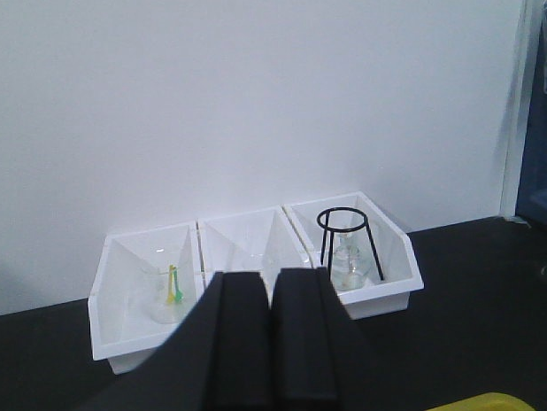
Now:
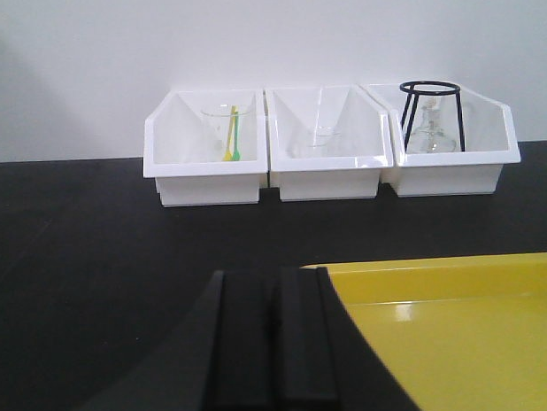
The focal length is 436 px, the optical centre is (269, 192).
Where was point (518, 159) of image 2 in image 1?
[421, 286]
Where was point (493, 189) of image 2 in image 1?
[406, 307]
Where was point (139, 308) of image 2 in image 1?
out of view
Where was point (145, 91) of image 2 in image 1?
[82, 241]
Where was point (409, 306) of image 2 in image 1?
out of view
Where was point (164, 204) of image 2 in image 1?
[115, 372]
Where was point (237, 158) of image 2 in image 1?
[179, 297]
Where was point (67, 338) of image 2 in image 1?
out of view
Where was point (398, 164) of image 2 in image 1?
hidden
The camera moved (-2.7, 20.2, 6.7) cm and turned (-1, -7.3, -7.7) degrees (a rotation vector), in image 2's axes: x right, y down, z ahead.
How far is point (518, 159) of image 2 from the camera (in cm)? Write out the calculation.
In image 1: (421, 286)
Lens distortion: small
With the camera's turn undone = (421, 286) rotated by (1, 7.3, 7.7) degrees = (471, 307)
Parallax in y = 307 − 159 = 148 px
Pixels from centre = 307 − 192 = 115 px
Depth = (focal length × move down − pixels from centre × move ahead) ÷ parallax = (436 × 20.2 − 115 × 6.7) ÷ 148 = (8807.2 − 770.5) ÷ 148 = 8036.7 ÷ 148 = 54.3 cm
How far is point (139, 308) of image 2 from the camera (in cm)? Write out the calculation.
In image 1: out of view, so can't triangulate
Estimated depth ≈ 40.1 cm
